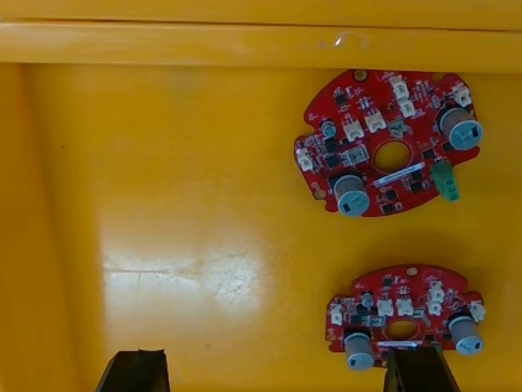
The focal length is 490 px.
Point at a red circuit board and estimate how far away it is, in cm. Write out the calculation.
Position in the image: (428, 299)
Endpoints: (327, 330), (479, 294)
Span in pixels = √((479 − 327)² + (330 − 294)²) = 156 px
Real span ≈ 9.1 cm
Depth = focal length × real span / span in pixels = 490 × 9.1 / 156 = 28.6 cm
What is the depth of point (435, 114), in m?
0.238
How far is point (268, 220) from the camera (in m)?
0.271
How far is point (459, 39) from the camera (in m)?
0.172
